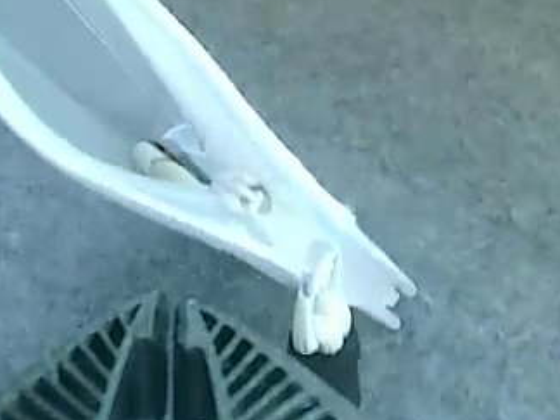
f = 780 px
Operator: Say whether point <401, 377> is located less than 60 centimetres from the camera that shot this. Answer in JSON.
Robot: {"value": true}
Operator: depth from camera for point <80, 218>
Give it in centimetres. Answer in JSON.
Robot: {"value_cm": 37.5}
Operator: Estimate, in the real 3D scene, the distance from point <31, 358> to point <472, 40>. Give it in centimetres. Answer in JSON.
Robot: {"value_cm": 29.9}
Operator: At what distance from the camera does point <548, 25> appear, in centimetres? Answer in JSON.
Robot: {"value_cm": 46.6}
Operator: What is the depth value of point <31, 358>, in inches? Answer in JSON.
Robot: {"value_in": 13.0}
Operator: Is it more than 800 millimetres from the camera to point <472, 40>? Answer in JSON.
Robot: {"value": false}
